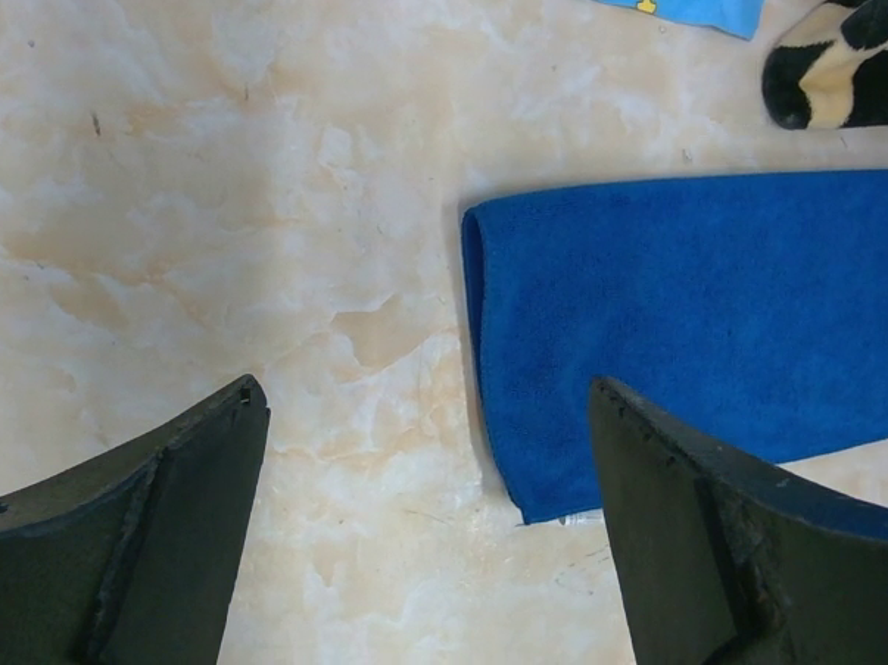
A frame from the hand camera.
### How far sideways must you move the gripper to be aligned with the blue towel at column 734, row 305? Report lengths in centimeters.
Right 15.6 centimeters.

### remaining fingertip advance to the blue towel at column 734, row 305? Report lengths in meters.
Approximately 0.129 meters.

